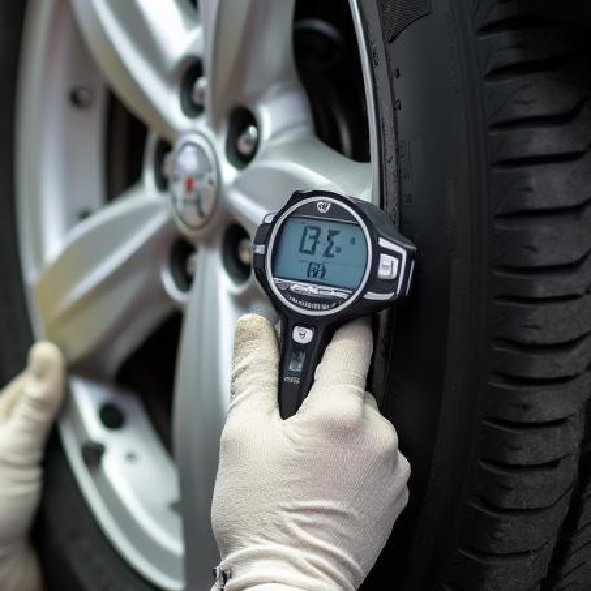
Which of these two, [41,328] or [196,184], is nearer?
[196,184]

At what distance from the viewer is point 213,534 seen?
1203mm

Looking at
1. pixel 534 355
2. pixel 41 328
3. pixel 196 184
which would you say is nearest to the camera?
pixel 534 355

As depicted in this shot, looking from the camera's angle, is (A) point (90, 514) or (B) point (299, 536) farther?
(A) point (90, 514)

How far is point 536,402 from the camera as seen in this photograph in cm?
96

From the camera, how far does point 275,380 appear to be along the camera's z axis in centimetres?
110

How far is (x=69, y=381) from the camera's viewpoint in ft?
4.82

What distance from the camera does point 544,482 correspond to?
98 cm

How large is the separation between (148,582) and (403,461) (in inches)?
15.0

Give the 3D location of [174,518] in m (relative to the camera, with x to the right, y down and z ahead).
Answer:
(-0.10, 0.19, 1.37)

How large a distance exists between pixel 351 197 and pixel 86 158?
0.52m

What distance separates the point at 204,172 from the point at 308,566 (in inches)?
13.1

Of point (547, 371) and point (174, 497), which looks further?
point (174, 497)

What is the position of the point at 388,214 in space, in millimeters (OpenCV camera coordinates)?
(58, -51, 1027)

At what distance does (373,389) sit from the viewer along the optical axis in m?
1.07

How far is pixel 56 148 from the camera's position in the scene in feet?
4.84

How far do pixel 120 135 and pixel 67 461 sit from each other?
31cm

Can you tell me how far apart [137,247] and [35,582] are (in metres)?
0.39

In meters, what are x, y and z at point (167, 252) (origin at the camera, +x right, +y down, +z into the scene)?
(-0.10, -0.03, 1.33)

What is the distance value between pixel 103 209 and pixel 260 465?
417 mm

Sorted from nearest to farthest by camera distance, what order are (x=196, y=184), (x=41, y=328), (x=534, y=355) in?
(x=534, y=355), (x=196, y=184), (x=41, y=328)

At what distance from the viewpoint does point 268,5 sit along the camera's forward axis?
3.78 feet

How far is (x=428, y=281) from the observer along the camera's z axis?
998mm
